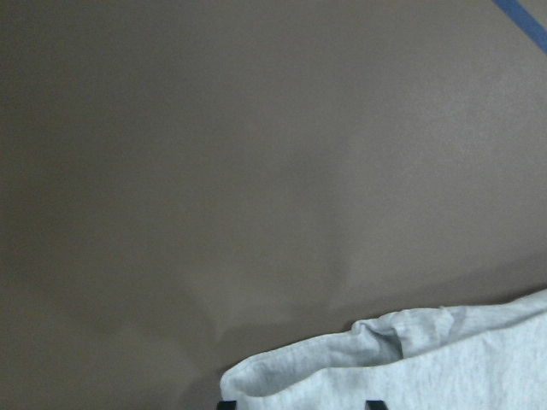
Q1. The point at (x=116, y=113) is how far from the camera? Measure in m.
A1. about 0.170 meters

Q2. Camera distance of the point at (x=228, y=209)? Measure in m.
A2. about 0.179 meters

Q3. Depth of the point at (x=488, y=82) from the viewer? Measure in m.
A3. about 0.205 meters

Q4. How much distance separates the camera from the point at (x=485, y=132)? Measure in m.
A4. about 0.205 meters

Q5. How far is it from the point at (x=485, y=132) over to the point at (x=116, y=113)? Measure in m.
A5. about 0.179 meters

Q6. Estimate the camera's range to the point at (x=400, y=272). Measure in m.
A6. about 0.196 meters

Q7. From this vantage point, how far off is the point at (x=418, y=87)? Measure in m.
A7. about 0.197 meters

